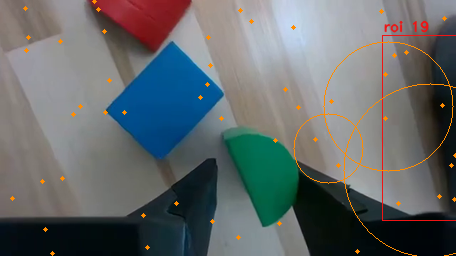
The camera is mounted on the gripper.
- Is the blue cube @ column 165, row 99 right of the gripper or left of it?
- left
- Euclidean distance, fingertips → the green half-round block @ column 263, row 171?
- ~2.4 cm
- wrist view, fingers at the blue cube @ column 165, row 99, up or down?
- up
